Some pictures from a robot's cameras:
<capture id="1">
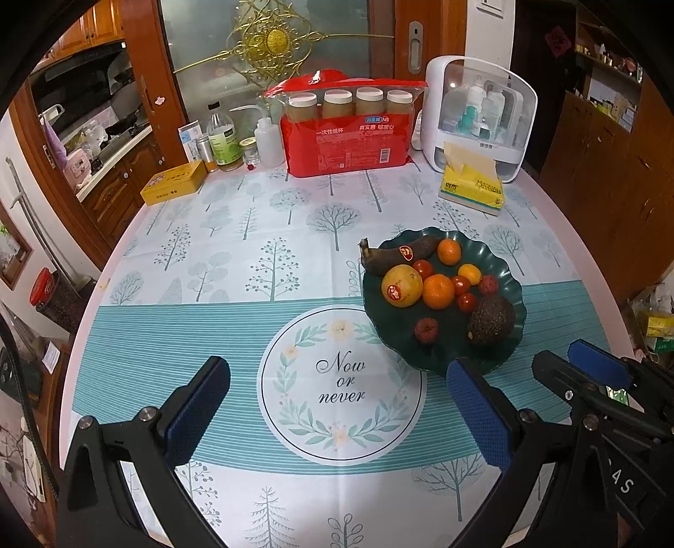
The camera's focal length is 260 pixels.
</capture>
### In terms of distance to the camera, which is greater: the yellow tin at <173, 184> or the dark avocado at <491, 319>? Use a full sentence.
Of the yellow tin at <173, 184> and the dark avocado at <491, 319>, the camera is farther from the yellow tin.

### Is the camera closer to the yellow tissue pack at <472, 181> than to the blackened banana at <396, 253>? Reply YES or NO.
NO

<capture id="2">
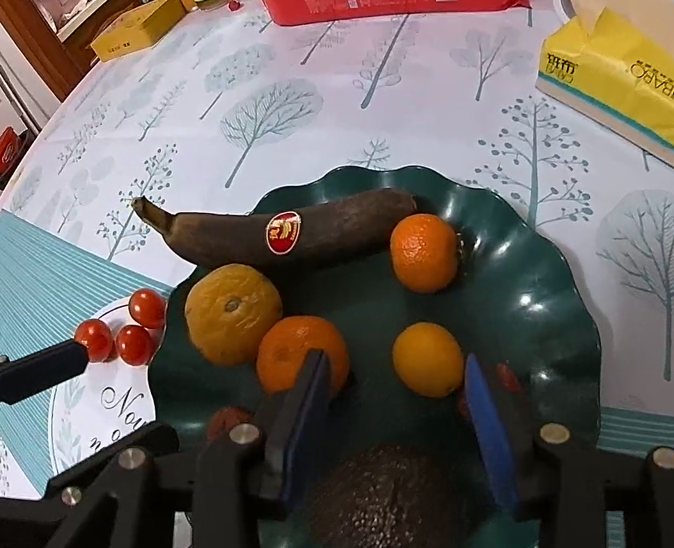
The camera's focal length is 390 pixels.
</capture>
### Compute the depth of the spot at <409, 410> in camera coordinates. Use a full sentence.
From where the picture was taken, the spot at <409, 410> is about 7.2 in away.

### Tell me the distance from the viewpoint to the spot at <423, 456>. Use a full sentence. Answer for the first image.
The camera is separated from the spot at <423, 456> by 9.1 in.

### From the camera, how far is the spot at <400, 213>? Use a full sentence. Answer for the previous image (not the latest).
The range from the camera to the spot at <400, 213> is 18.0 in.

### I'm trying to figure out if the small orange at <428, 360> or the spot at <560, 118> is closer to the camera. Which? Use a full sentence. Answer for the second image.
Of the small orange at <428, 360> and the spot at <560, 118>, nearest the camera position is the small orange at <428, 360>.

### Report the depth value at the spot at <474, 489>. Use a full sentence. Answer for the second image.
The camera sees the spot at <474, 489> at a depth of 6.0 in.

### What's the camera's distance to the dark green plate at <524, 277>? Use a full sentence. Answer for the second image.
The distance from the camera to the dark green plate at <524, 277> comes out to 7.2 in.

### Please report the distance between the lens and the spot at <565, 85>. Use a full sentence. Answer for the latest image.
The depth of the spot at <565, 85> is 8.9 in.

